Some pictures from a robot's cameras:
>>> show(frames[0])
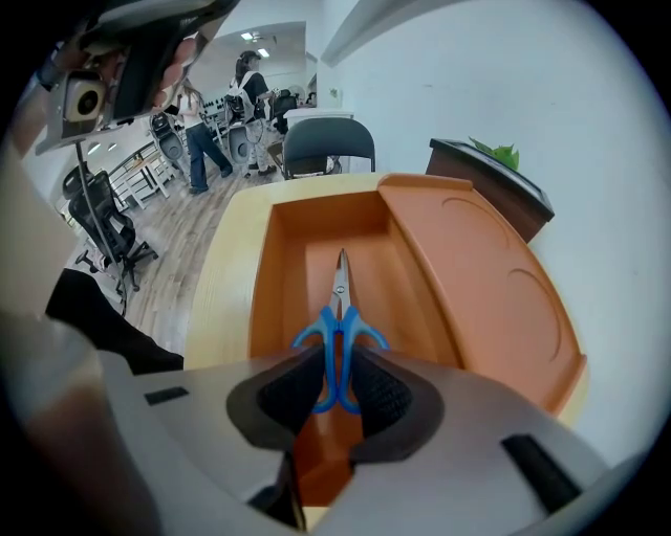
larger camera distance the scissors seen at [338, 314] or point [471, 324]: the scissors seen at [338, 314]
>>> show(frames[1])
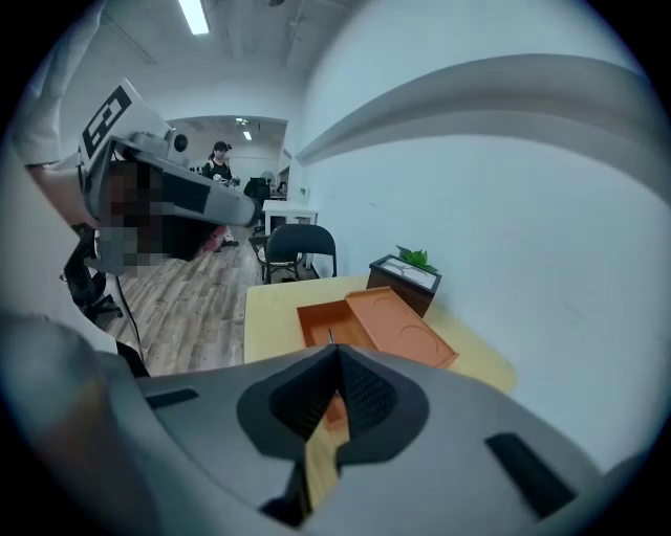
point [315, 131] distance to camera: 1283 millimeters
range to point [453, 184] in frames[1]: 445 millimeters
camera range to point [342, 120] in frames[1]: 821 millimeters
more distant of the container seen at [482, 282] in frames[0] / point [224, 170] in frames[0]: point [224, 170] in frames[0]
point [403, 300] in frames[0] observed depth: 155 millimeters
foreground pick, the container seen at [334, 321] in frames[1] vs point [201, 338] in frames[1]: the container seen at [334, 321] in frames[1]
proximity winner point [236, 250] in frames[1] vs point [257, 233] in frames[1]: point [236, 250] in frames[1]
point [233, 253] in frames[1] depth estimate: 2245 millimeters
